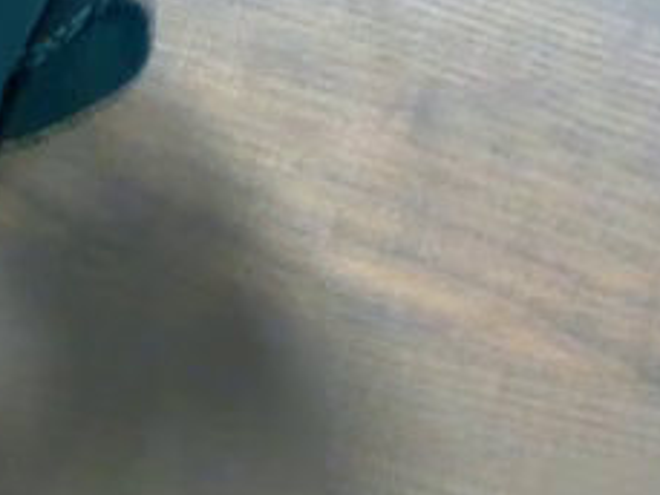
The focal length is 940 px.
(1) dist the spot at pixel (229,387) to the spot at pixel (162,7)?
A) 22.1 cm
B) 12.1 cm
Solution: B
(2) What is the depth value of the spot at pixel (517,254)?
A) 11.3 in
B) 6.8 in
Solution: A
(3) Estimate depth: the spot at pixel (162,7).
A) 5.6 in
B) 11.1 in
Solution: B
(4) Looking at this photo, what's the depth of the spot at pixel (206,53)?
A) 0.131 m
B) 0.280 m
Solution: B
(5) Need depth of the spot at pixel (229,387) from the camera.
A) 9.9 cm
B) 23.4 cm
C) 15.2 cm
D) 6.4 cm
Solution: B
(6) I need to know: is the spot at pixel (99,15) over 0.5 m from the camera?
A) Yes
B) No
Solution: B
